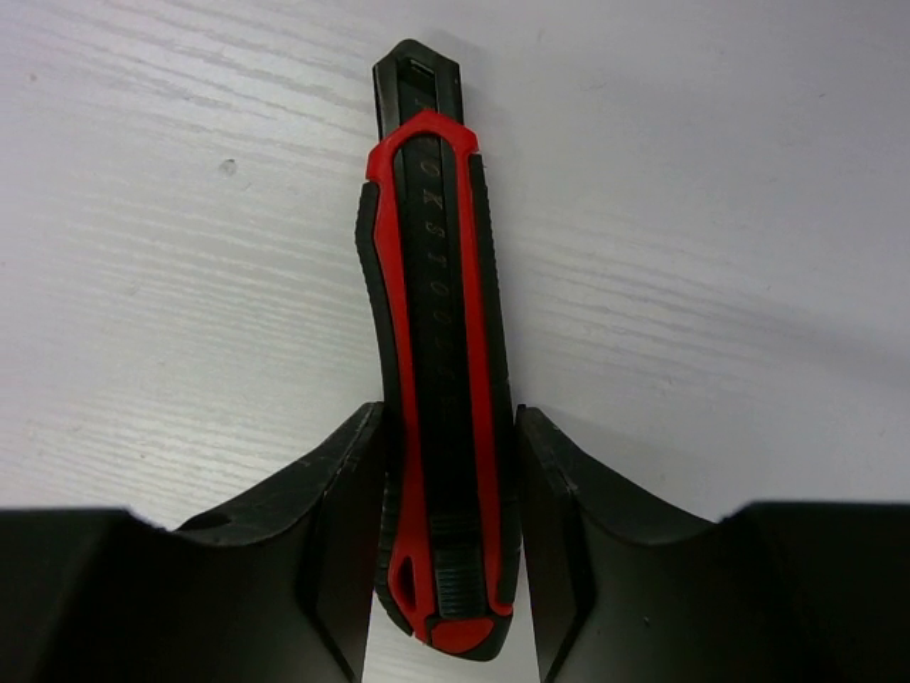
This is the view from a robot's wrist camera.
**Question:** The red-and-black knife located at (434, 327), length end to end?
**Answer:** 151 mm.

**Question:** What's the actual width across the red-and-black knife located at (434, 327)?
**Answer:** 31 mm.

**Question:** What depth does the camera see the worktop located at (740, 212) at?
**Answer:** 144 mm.

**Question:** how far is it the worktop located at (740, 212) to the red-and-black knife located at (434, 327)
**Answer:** 85 mm.

